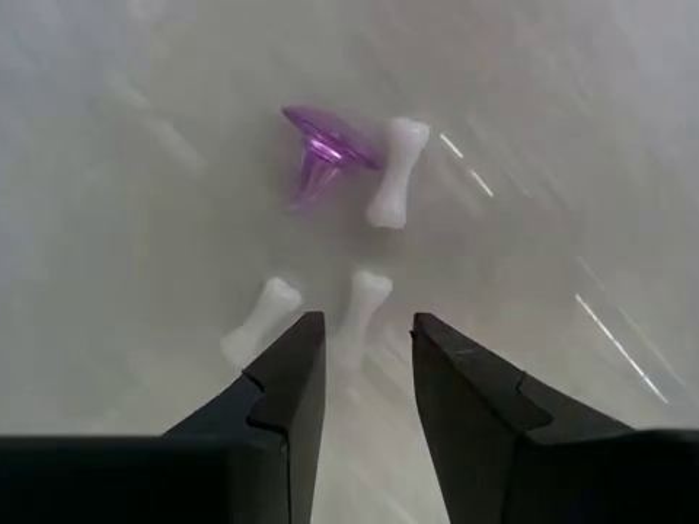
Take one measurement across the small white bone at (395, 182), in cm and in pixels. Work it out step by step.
Physical size ≈ 2.5 cm
Endpoints: (385, 225), (411, 119)
Size in pixels = sqrt((411 - 385)^2 + (225 - 119)^2) = 109 px
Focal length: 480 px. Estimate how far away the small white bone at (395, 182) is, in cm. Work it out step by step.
Distance = focal length * physical size / size in pixels = 480 * 2.5 / 109 = 11.0 cm
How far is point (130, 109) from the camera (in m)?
0.109
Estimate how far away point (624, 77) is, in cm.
10.6
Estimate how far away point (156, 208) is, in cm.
11.4
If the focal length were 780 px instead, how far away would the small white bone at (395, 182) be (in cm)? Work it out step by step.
Distance = focal length * physical size / size in pixels = 780 * 2.5 / 109 = 17.9 cm
